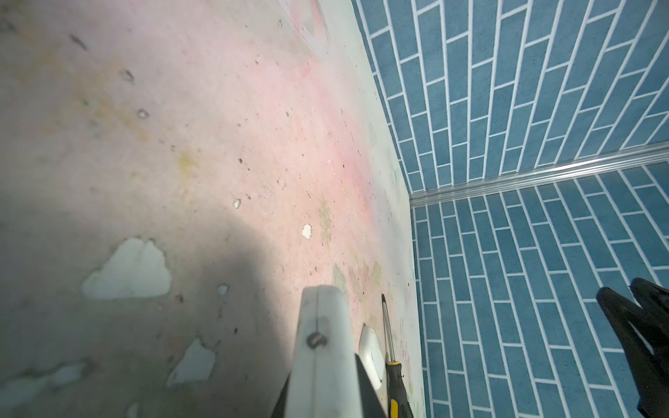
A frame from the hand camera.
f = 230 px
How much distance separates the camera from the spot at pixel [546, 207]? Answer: The camera is 62.7 centimeters from the spot at pixel [546, 207].
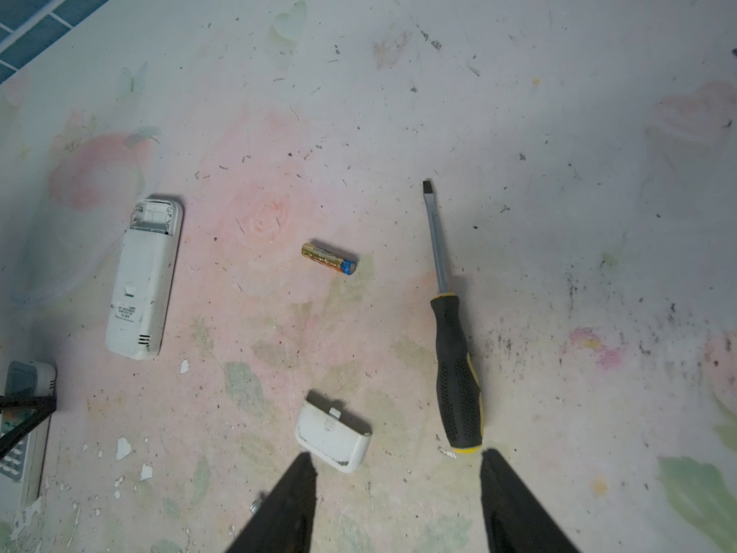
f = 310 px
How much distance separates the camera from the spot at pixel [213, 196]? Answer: The camera is 29.4 centimeters from the spot at pixel [213, 196].
